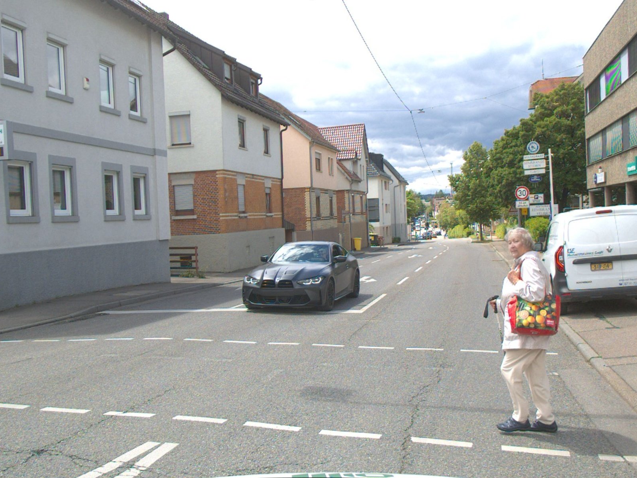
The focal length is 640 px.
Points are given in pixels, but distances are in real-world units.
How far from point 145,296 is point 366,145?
48428 millimetres

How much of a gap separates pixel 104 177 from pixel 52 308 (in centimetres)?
526

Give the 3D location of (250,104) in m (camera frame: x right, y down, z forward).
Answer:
(-3.25, -6.10, 30.51)

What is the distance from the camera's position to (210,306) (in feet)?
50.1

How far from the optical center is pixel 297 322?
1183cm

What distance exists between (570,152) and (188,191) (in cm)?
2694

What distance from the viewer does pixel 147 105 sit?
70.6 ft

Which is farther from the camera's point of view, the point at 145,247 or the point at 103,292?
the point at 145,247

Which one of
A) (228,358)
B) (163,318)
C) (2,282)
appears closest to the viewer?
(228,358)

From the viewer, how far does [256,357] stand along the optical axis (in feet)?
27.2

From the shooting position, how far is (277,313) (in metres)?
13.1

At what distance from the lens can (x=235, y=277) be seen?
25.6 meters

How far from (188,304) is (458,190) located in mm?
63456

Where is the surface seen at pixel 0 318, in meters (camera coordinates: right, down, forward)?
(-6.92, 1.64, 13.89)

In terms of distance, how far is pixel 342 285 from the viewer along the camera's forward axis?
1475cm

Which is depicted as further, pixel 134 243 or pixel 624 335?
pixel 134 243

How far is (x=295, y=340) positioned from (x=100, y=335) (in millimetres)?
3445

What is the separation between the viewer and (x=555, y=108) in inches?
1783

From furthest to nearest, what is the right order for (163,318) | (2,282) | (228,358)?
1. (2,282)
2. (163,318)
3. (228,358)

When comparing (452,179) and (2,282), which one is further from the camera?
(452,179)

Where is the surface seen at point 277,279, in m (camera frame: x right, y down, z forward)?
(-0.84, 0.79, 13.08)

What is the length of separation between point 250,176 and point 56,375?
24.5 m

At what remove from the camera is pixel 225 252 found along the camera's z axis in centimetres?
2829
